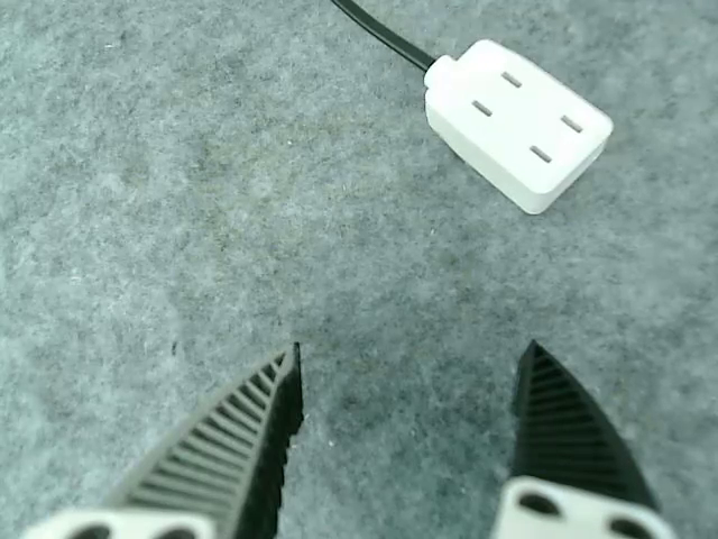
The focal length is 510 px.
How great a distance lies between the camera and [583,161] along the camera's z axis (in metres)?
0.143

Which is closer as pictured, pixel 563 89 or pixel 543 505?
pixel 543 505

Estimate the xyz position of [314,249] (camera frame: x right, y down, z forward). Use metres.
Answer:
(-0.010, -0.004, 0.160)

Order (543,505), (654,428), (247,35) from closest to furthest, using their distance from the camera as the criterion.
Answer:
1. (543,505)
2. (654,428)
3. (247,35)

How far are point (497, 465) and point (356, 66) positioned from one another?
0.425ft

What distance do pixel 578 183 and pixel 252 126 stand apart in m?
0.104

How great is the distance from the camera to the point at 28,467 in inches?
6.35

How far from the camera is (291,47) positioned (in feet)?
0.560

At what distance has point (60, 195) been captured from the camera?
0.174 meters

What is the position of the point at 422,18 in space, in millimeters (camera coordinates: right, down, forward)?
(25, -80, 168)

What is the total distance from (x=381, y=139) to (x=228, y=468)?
11.2cm

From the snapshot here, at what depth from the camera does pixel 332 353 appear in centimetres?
15.5

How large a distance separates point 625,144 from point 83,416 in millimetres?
186

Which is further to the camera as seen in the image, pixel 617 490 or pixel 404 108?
pixel 404 108

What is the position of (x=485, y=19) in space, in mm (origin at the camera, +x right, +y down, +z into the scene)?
(45, -79, 166)

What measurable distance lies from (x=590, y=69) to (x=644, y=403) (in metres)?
0.100

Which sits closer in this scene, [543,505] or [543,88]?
[543,505]

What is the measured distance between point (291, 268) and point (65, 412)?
85 mm

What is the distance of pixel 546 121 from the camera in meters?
0.145

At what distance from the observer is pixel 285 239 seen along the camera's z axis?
16.2 centimetres

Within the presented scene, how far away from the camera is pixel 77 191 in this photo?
6.83 inches

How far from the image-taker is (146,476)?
0.083 m

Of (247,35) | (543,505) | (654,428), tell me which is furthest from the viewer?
(247,35)
